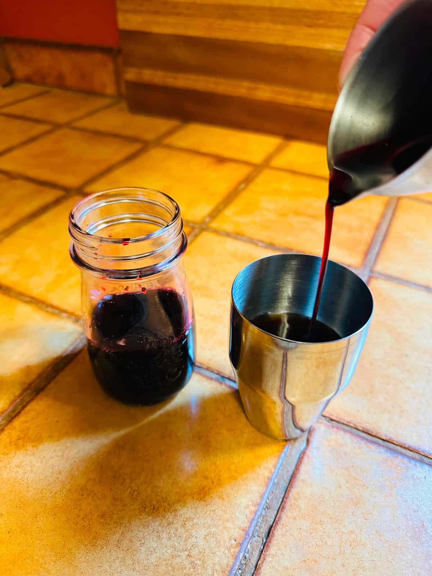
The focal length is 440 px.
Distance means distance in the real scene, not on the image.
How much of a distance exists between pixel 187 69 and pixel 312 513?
0.92 meters

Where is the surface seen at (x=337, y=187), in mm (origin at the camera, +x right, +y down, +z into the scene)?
(97, -81, 355)

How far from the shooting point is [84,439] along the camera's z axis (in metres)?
0.37

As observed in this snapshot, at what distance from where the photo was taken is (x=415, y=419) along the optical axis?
1.29 feet

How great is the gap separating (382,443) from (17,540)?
291mm

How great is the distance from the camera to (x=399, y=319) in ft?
1.63

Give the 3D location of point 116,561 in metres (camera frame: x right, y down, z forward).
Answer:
(-0.07, 0.18, 0.30)

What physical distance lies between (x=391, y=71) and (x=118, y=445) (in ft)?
1.24

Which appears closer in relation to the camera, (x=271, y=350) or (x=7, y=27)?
(x=271, y=350)

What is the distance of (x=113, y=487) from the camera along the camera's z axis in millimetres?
342

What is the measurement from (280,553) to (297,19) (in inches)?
34.2

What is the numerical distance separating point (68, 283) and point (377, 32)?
1.33ft

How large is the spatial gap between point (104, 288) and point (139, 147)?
59 cm

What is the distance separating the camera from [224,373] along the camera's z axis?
17.0 inches

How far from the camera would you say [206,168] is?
812 millimetres

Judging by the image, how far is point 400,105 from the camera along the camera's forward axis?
36cm

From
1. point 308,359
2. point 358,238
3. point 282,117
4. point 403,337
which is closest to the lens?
point 308,359

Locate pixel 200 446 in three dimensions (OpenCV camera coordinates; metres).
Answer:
(-0.01, 0.13, 0.37)

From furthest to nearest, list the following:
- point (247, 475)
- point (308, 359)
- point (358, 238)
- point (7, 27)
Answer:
point (7, 27)
point (358, 238)
point (247, 475)
point (308, 359)

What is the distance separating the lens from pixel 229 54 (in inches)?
36.0

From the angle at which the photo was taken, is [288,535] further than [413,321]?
No

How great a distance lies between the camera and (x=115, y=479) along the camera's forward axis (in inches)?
13.7

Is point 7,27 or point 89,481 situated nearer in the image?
point 89,481
